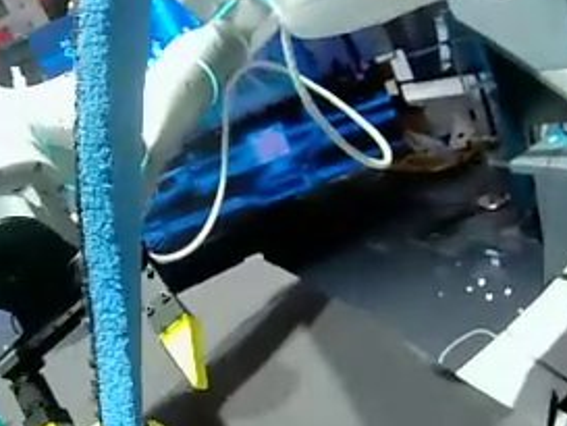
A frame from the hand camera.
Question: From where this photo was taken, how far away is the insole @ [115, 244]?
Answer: around 6.1 centimeters

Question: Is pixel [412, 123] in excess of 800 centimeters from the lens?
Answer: no

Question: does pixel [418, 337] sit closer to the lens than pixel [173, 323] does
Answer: no

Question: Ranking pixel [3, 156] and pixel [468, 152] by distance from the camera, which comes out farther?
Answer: pixel [468, 152]

